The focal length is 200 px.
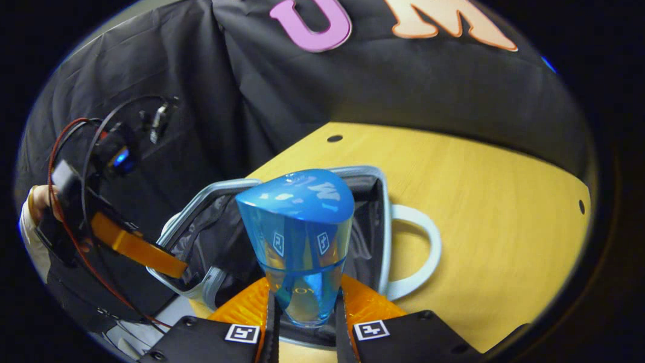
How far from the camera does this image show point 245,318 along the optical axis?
0.225 ft

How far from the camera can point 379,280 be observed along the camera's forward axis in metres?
0.174

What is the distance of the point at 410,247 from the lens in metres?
0.266

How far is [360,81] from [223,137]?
67.3 centimetres

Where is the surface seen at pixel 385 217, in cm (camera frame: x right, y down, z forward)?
(8.5, 5.3, 24.5)

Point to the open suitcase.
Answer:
[383,233]

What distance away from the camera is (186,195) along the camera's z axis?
73.3 centimetres

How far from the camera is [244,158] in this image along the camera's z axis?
0.935 meters

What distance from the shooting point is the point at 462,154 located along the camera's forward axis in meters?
0.407

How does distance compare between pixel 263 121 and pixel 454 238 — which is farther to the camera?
pixel 263 121

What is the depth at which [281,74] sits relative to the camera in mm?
647

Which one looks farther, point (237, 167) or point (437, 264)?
point (237, 167)

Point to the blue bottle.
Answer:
[297,239]

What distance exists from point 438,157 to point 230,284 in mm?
534

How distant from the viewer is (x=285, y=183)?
7.6 cm

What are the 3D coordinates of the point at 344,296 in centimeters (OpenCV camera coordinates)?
(1.5, 7.8, 9.7)

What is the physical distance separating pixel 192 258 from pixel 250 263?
0.142 metres

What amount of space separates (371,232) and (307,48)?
644mm

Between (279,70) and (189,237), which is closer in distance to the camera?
(189,237)
